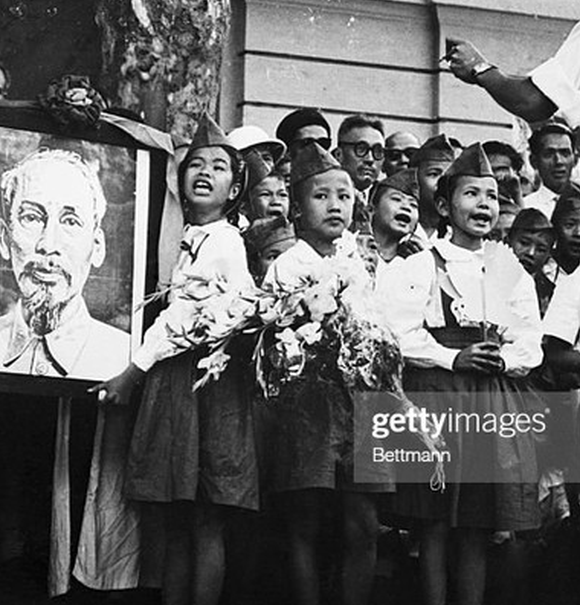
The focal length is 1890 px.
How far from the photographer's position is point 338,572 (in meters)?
5.09

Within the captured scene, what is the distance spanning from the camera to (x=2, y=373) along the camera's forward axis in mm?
4811

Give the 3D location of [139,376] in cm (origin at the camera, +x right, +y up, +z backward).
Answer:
(-39, -19, -495)

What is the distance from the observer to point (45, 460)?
16.1 ft

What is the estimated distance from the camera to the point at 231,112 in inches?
205

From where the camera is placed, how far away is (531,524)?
526 centimetres

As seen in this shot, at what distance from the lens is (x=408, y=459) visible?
16.9 ft

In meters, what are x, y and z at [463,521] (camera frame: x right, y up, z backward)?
(0.47, -0.60, -5.22)

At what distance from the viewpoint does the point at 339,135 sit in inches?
207

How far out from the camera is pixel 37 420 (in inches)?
193

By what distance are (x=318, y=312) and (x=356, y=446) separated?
37 cm

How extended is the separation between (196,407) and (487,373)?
34.4 inches

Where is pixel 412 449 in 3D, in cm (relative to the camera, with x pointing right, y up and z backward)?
(33, -40, -515)

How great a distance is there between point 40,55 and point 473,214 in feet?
4.42

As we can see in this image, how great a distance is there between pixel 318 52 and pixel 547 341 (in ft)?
3.44

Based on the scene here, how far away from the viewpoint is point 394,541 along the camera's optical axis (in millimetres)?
5217

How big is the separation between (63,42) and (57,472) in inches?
45.1

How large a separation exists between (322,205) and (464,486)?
0.87 meters
